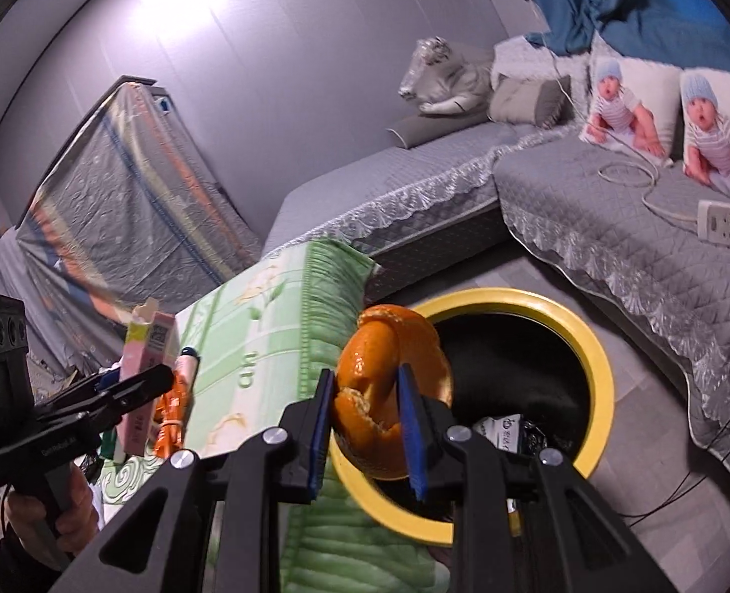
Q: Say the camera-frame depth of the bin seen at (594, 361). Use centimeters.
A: 21.3 centimeters.
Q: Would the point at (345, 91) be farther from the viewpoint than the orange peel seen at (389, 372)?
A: Yep.
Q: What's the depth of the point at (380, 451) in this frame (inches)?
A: 3.9 inches.
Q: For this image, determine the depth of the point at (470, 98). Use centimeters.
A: 144.8 centimeters.
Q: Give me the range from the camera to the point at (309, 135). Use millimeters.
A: 1719 millimeters.
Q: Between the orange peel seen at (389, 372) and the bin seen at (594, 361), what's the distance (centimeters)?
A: 21.8 centimeters.
